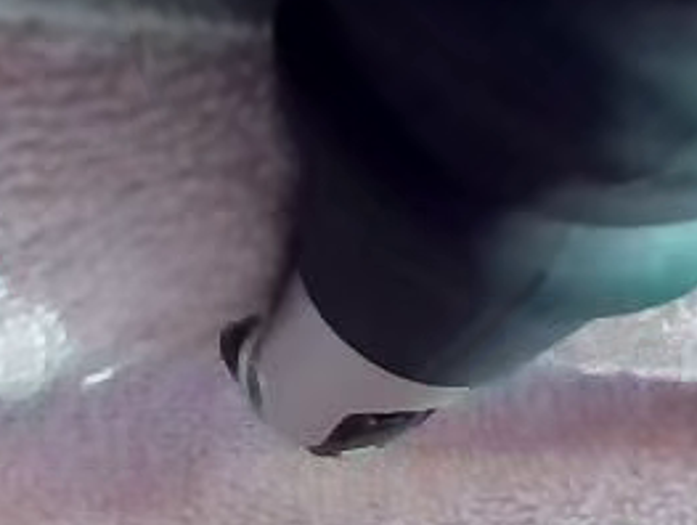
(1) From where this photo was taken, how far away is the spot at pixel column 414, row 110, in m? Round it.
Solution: 0.07 m
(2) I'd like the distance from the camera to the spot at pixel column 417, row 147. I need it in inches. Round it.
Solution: 3 in
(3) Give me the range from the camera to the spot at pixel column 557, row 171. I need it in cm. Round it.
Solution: 7 cm
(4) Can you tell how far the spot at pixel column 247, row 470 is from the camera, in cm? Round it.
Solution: 13 cm
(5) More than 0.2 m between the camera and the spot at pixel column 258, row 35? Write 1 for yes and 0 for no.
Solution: 0
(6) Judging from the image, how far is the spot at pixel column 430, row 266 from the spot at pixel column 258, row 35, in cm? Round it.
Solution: 4 cm
